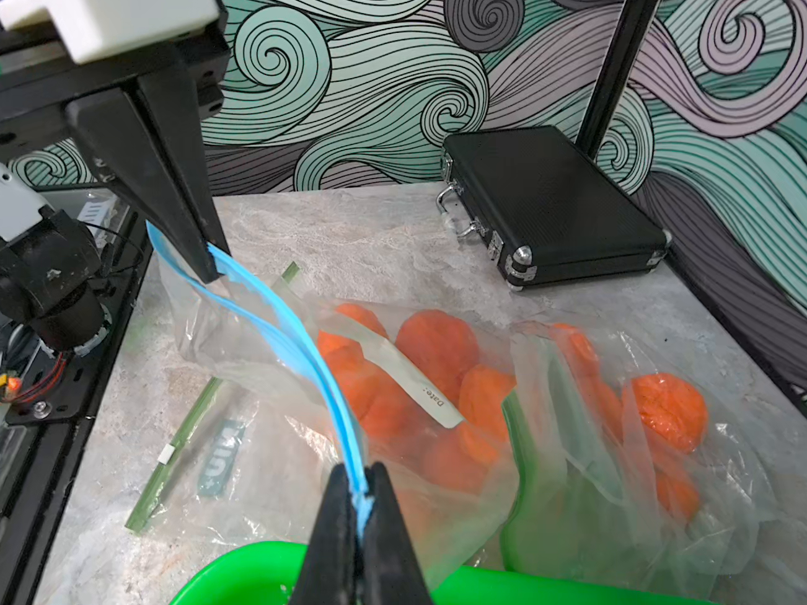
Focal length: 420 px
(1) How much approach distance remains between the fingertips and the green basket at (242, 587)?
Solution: 81 mm
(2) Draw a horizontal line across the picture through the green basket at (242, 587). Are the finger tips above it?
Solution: yes
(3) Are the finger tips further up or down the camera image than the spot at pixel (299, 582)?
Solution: up
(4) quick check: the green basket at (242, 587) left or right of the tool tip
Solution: left
